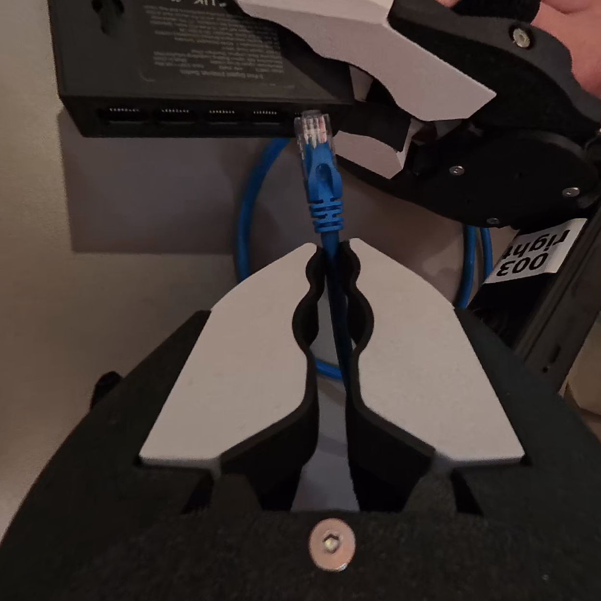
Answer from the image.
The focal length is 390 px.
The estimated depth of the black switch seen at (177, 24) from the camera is 108 mm.
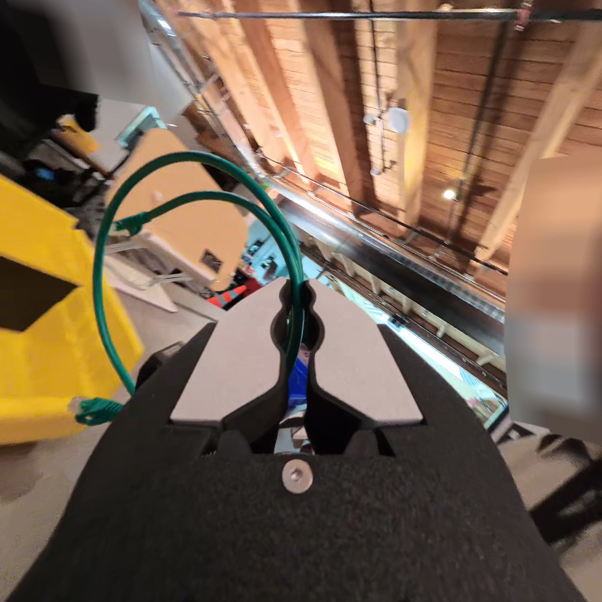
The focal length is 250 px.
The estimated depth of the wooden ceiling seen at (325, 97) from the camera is 3261 mm.
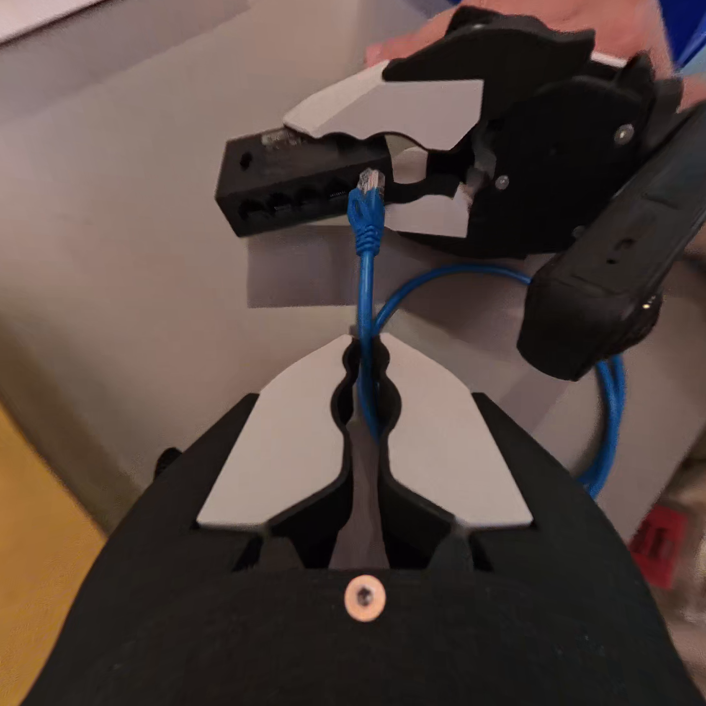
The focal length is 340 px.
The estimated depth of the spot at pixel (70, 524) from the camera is 157 mm.
